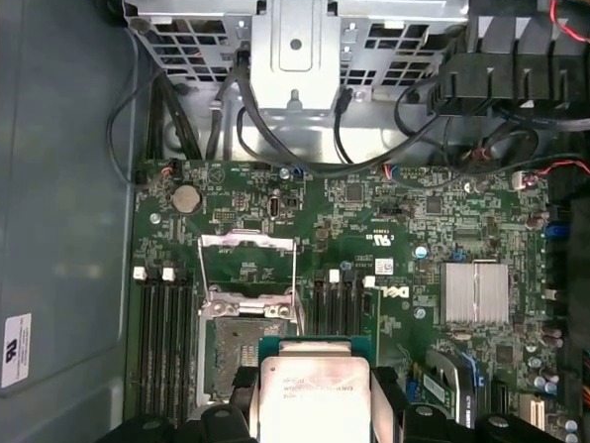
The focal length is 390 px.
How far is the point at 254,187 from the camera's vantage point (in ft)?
0.952

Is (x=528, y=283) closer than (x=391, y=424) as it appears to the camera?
No

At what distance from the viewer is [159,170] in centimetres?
29.1

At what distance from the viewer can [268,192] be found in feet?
0.952

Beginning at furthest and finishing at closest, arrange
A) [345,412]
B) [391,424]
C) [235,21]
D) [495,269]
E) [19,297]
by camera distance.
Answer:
[495,269]
[235,21]
[19,297]
[345,412]
[391,424]

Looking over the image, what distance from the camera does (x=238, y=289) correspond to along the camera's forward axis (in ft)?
0.930

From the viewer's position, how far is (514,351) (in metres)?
0.277

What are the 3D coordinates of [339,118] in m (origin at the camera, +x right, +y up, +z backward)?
(0.033, 0.077, -0.298)

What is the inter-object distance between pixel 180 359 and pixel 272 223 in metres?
0.117

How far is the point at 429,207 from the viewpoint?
0.287m

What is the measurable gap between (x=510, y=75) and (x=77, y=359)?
292 millimetres

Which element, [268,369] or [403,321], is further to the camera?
[403,321]

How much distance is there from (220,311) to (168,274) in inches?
1.74

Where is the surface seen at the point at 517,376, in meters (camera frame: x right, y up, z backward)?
(0.159, -0.110, -0.275)

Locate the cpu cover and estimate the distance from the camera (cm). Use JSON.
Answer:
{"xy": [247, 240], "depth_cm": 28.6}

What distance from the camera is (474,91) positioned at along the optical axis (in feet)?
0.714

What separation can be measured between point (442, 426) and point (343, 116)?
24.7cm

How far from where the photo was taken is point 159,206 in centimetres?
29.0
